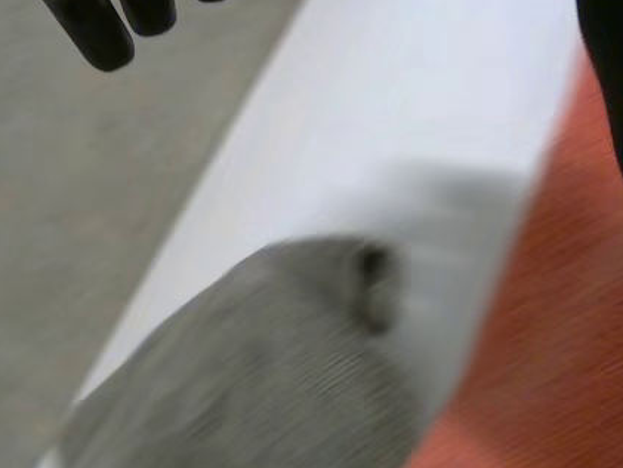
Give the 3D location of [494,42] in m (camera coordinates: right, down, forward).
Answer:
(0.109, -0.113, 0.334)

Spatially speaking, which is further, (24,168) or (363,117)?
(24,168)

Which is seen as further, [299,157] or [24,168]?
[24,168]

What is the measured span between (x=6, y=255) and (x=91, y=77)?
173 mm

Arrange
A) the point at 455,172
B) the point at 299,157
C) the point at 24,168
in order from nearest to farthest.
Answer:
the point at 455,172 → the point at 299,157 → the point at 24,168

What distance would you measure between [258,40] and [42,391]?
1.300ft

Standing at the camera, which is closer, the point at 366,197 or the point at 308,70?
the point at 366,197

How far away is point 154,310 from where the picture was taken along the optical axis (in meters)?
0.478

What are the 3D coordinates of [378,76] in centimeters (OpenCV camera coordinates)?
(4.5, -10.7, 38.7)

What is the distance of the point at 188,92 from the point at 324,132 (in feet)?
0.705

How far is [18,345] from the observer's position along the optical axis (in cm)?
53.4

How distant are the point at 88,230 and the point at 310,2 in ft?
0.960

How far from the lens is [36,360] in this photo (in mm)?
544

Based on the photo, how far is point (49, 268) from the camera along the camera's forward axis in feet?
1.744

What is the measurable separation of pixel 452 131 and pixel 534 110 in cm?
4.7

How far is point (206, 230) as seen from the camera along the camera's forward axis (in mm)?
461

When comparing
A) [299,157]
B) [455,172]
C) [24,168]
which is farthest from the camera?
[24,168]

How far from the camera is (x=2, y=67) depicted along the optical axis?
0.478m

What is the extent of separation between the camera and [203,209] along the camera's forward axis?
0.481 metres

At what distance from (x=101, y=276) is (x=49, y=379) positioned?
0.107 m

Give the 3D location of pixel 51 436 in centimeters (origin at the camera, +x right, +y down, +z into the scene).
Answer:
(-24.7, 19.1, 56.5)

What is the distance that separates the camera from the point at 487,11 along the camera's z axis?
351 millimetres

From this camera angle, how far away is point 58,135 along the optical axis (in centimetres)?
50.9
